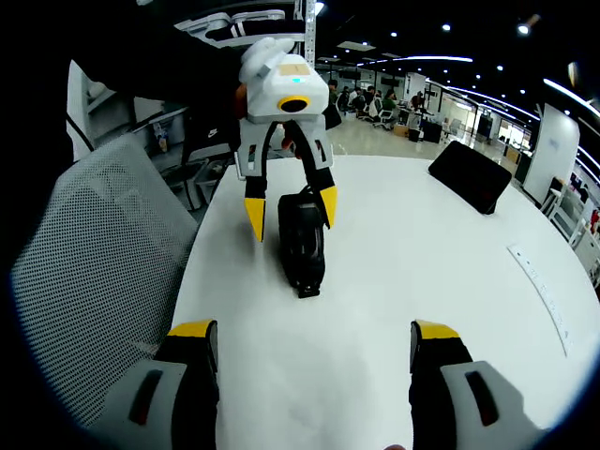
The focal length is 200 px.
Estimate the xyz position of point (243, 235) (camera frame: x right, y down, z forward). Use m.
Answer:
(-0.095, 0.008, 0.287)

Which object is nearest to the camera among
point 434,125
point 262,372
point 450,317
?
point 262,372

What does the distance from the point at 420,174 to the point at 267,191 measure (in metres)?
0.41

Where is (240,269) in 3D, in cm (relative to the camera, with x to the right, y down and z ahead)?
(-8.4, 4.9, 23.8)

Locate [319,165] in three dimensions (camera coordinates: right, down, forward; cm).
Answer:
(1.4, -7.2, 21.1)

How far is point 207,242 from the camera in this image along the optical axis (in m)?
0.28

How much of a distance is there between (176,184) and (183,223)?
1174mm

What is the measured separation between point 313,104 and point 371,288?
0.20 m

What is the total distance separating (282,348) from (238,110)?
0.777ft

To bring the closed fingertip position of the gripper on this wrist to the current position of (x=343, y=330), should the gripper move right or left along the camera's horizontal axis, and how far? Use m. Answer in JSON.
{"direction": "right", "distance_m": 0.033}

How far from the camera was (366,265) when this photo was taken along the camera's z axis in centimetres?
24.2

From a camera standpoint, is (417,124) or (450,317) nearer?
(450,317)

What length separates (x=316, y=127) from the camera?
0.646 feet

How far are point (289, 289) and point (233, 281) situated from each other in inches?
2.69

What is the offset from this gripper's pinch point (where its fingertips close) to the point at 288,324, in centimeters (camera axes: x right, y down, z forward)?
(-2.3, 3.3, 5.8)

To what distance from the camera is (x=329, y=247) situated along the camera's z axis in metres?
0.27

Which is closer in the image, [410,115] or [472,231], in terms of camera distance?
[472,231]

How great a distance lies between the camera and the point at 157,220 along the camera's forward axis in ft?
0.72

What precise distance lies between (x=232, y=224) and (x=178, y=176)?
1291 millimetres

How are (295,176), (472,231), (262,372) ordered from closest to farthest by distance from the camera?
(262,372)
(472,231)
(295,176)

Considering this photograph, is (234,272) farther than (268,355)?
Yes

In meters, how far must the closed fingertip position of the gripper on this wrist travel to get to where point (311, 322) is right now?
0.07

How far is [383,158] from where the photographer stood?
550mm

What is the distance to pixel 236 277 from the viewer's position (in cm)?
22.8

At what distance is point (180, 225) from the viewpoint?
27.0 centimetres

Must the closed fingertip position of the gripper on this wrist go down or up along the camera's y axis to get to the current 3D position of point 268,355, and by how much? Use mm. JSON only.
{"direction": "down", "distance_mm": 56}

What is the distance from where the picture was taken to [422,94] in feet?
11.75
